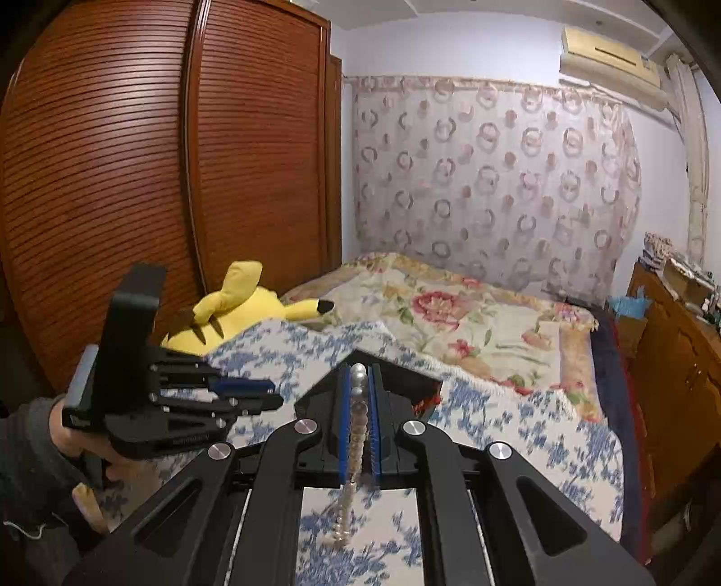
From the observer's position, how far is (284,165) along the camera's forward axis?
1.057 metres

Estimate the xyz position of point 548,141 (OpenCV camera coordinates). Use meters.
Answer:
(1.298, -1.115, 1.324)

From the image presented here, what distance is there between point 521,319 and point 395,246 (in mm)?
1406

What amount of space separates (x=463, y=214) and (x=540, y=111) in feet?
3.407

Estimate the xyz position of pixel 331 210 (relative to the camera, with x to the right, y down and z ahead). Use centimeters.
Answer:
(-15.4, -51.9, 148.3)

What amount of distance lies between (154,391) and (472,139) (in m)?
2.145

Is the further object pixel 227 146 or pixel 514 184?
pixel 514 184

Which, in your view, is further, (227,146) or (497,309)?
(497,309)

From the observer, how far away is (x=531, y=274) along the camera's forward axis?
5.866 ft

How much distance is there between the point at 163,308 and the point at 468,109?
215.9 centimetres

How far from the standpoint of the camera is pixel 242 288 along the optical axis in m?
0.720

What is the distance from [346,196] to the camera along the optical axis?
90.00 inches

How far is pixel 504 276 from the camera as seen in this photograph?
6.262 feet

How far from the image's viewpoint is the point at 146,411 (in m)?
0.127

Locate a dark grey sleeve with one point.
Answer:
[27,455]

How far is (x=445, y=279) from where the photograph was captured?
1399mm

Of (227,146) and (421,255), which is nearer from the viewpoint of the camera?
(227,146)

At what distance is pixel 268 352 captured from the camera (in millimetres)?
458
